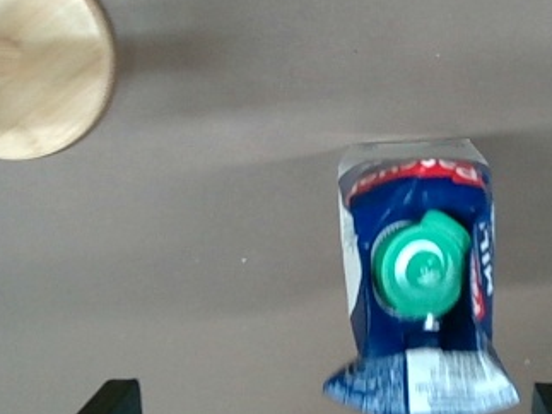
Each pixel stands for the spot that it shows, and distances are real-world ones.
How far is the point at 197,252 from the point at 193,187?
0.042 m

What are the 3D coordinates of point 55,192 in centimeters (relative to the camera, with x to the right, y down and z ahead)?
(-13.8, -1.0, 44.6)

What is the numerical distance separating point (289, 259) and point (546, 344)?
17.5 centimetres

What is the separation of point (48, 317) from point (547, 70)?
0.357m

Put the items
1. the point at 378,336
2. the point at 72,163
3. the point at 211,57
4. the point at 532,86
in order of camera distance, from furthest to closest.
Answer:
the point at 72,163
the point at 211,57
the point at 532,86
the point at 378,336

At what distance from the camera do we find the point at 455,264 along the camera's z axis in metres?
0.217

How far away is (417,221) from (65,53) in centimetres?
27.8

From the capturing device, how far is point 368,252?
224 millimetres

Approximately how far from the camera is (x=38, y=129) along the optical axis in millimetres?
429

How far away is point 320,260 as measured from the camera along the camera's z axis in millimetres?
426

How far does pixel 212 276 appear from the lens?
44.1 centimetres

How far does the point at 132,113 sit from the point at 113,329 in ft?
0.469

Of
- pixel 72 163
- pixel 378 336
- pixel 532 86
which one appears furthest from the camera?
pixel 72 163

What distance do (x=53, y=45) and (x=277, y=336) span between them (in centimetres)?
22.7

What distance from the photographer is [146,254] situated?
0.445 meters

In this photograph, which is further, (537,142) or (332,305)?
(332,305)

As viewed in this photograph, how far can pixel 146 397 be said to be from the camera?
0.468 m

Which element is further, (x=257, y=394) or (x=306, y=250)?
(x=257, y=394)

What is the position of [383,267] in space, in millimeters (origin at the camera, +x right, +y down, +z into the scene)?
(36, 20, 219)

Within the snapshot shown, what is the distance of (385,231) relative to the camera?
0.224m

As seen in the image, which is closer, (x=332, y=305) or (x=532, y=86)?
(x=532, y=86)

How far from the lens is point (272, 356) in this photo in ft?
1.465

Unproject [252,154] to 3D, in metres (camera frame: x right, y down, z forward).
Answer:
(-0.014, -0.033, 0.419)
